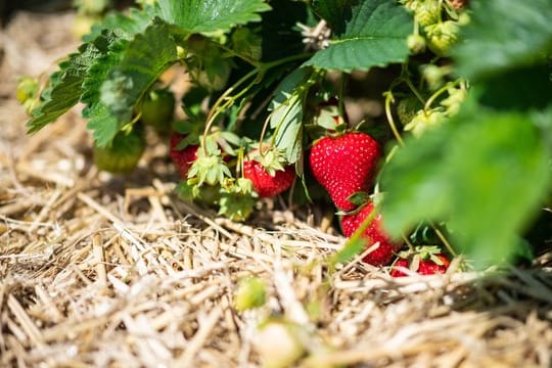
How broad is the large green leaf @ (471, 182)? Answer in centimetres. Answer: 6.5 centimetres
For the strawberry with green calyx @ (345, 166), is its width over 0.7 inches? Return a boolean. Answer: true
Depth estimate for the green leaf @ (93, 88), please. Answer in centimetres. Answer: 46.7 centimetres
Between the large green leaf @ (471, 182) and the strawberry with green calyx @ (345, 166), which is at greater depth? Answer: the strawberry with green calyx
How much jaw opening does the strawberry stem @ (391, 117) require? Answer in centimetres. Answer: 0.2 centimetres
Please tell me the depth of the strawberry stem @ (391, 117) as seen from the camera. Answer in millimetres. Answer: 437 millimetres
